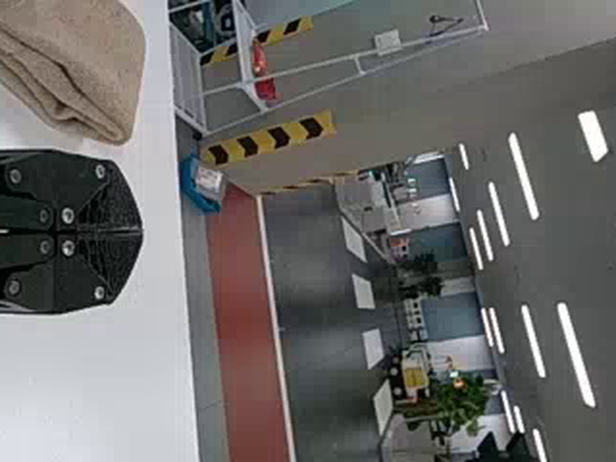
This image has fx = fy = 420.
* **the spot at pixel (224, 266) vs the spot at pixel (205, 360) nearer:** spot at pixel (205, 360)
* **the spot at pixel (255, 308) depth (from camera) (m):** 2.79
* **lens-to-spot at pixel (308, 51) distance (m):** 2.34
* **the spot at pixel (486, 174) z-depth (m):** 8.45
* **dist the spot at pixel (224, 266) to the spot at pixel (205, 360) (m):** 0.60
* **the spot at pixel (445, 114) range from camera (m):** 2.33
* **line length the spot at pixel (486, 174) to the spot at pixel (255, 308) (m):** 7.04
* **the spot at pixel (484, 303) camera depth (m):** 13.48
